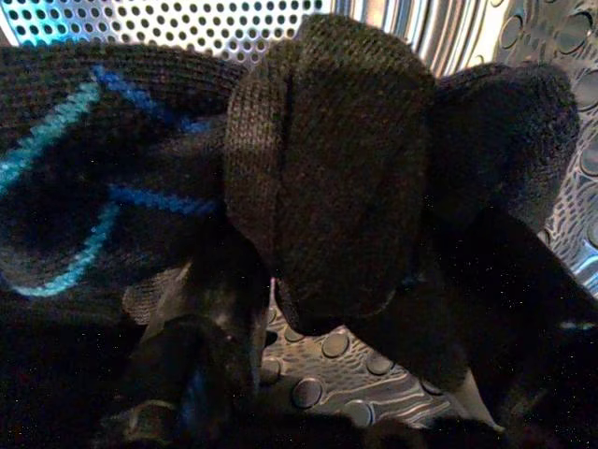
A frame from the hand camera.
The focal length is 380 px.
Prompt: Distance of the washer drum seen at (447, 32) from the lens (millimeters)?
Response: 350 millimeters

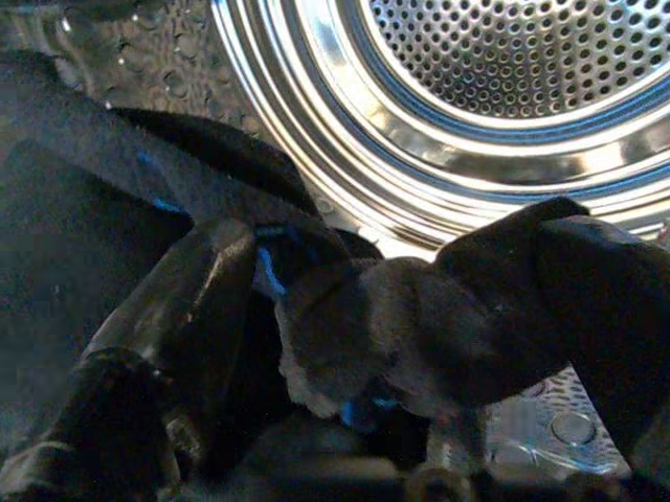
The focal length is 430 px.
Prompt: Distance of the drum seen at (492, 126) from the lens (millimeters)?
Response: 432 millimeters

